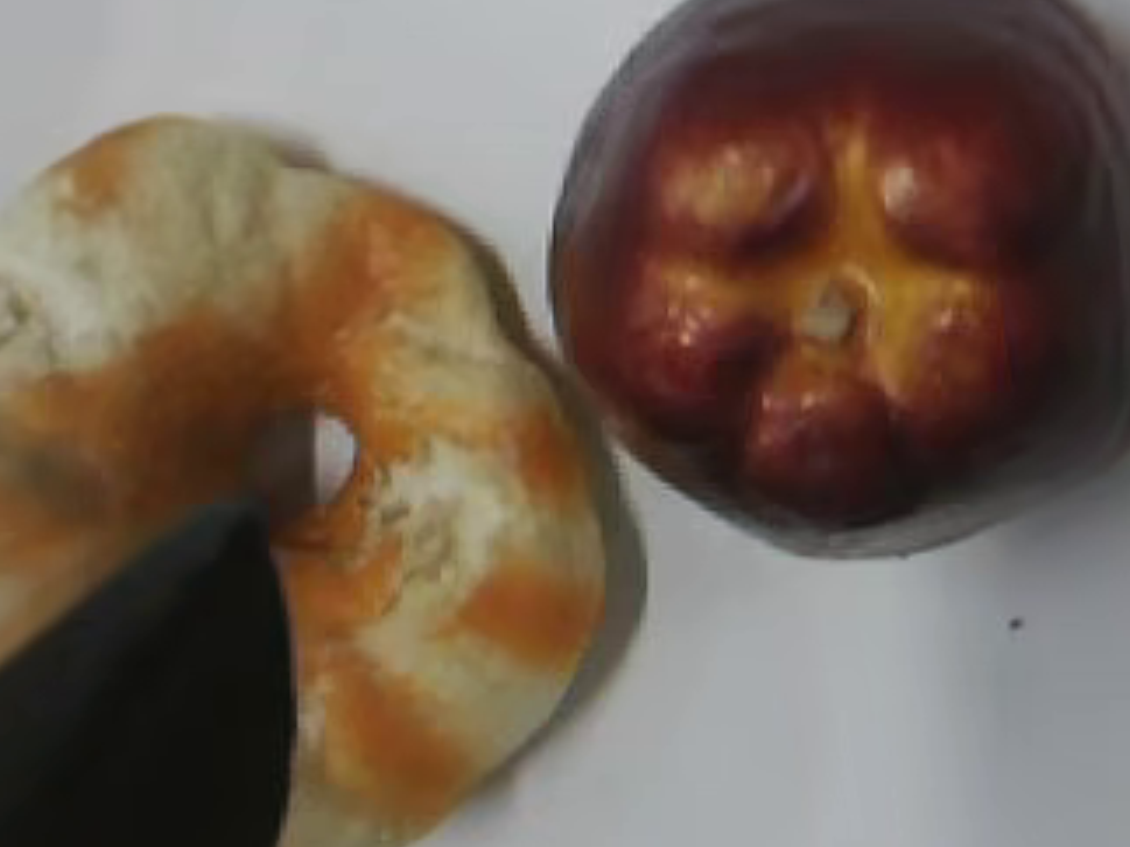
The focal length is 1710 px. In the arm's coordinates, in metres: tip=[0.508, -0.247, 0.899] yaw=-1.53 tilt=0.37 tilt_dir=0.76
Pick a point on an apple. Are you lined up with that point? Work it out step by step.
Apple: pixel (862, 250)
Spot straight below the gripper: (861, 481)
Offset right in the picture ~ 0.000 m
Offset up in the picture ~ 0.022 m
Picture right, in the arm's axes = (cos(yaw), sin(yaw)) = (cos(-1.53), sin(-1.53)) = (0.041, -0.999)
Picture up, in the arm's axes = (-sin(yaw), cos(yaw)) = (0.999, 0.041)
Move = offset right * picture right + offset up * picture up = 0.000 * (0.041, -0.999) + 0.022 * (0.999, 0.041) = (0.022, 0.001) m
Goal = tip + move = (0.508, -0.247) + (0.022, 0.001) = (0.530, -0.246) m
Distance to move = sqrt(0.022**2 + 0.001**2) = 0.022 m
Lined up (within 0.02 m)? 0.022 >= 0.02, so no
